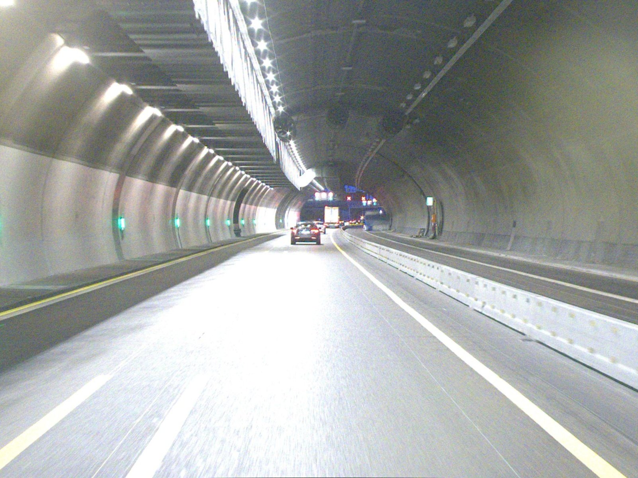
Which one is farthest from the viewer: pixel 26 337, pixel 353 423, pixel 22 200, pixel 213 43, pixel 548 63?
pixel 548 63

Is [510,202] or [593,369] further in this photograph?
[510,202]

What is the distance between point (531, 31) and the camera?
3989 centimetres

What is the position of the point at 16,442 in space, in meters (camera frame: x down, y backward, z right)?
(1.39, -9.40, -2.08)

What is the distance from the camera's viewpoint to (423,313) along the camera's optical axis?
22.4m

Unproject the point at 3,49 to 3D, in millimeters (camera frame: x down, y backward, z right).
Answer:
(-3285, -23838, -5509)

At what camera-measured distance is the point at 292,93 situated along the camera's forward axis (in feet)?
216

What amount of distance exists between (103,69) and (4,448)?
2360 centimetres

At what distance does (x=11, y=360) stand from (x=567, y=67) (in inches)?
1160

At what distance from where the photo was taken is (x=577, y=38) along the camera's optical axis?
123 ft

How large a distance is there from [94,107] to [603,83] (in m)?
15.2

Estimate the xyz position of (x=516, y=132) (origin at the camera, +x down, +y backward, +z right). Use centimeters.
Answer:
(-462, -5947, 860)

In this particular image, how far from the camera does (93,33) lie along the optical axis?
86.7 feet

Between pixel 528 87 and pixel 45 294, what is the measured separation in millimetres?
26475

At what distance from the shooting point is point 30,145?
98.1ft

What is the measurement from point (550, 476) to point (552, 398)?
3690 mm

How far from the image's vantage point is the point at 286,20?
42.1 metres

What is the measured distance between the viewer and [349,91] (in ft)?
227

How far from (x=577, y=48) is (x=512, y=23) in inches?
89.4

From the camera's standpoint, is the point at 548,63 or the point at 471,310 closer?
the point at 471,310

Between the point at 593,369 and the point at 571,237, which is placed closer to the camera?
the point at 593,369

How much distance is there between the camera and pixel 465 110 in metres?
64.4

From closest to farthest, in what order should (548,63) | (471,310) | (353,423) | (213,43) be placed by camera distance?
(353,423), (471,310), (213,43), (548,63)
